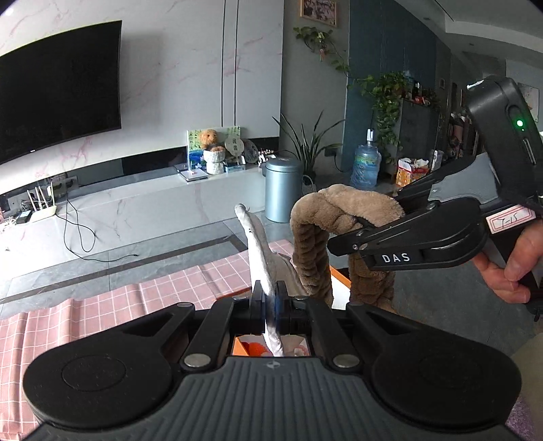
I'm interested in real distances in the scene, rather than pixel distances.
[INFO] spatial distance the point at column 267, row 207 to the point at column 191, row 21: 1.36 meters
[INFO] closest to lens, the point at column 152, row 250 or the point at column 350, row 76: the point at column 152, row 250
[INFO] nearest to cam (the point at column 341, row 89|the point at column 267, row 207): the point at column 267, row 207
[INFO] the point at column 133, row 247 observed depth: 1.33 meters
